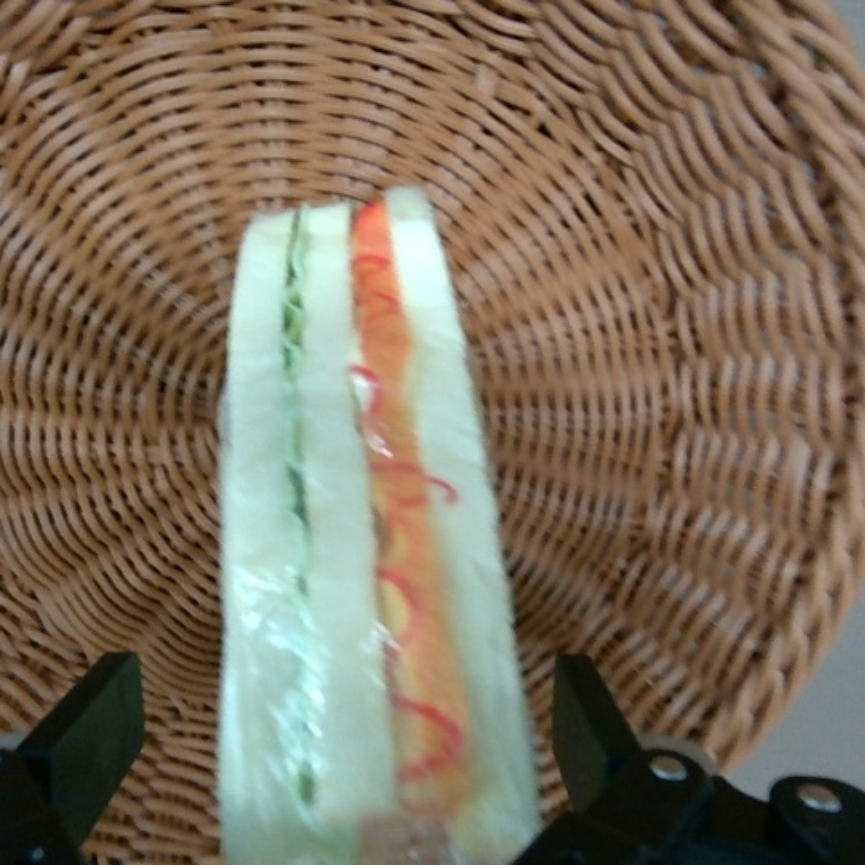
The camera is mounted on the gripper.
Query: Compared with the sandwich at [363, 541], is the basket at [673, 361] on the right or the left in the picture?
Result: right
Query: Relative to the basket at [673, 361], is the sandwich at [363, 541] up or down in the image?
Result: down
Query: Camera-relative depth: does the basket at [673, 361] move closer or farther to get to the sandwich at [363, 541]?
Result: closer
